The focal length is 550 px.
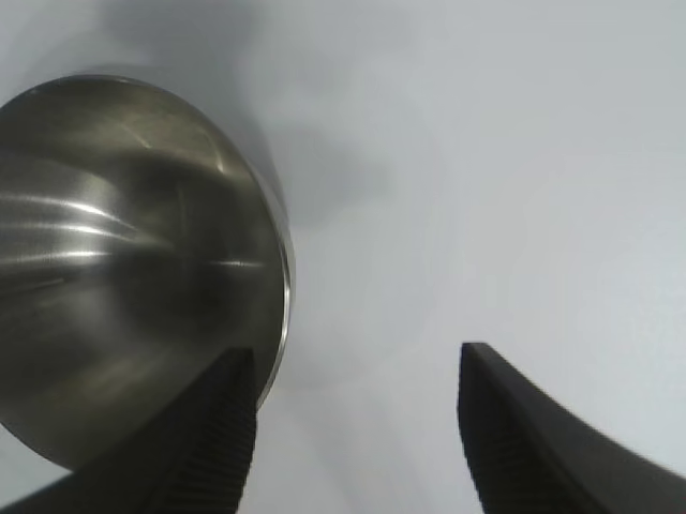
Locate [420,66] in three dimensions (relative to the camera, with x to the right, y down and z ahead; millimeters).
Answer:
(44, -106, 327)

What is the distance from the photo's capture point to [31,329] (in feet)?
1.06

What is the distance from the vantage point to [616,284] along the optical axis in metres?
0.31

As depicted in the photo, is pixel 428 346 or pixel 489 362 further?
pixel 428 346

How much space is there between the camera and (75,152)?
314 mm

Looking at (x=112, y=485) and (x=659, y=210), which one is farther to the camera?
(x=659, y=210)

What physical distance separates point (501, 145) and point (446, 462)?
7.58 inches

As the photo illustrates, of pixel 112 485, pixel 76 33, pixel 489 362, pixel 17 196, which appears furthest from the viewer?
pixel 76 33

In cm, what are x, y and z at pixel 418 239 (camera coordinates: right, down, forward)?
(4.4, -0.3, 33.2)

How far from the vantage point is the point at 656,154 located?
12.12 inches

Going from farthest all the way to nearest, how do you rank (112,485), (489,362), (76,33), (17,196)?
(76,33), (17,196), (489,362), (112,485)

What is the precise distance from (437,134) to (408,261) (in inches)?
3.08

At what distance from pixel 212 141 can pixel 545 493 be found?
268 mm

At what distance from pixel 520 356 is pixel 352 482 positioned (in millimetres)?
131

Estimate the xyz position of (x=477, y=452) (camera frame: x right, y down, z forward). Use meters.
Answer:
(0.025, 0.040, 0.107)

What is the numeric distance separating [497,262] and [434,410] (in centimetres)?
9.8

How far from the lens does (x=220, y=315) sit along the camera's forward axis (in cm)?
35.3

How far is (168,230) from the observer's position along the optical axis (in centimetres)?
35.5

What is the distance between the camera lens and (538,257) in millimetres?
321

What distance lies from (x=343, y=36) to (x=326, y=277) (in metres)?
0.15

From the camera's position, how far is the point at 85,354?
0.34 meters

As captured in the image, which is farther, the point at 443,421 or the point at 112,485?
the point at 443,421

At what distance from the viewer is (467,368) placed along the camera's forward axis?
0.367 ft
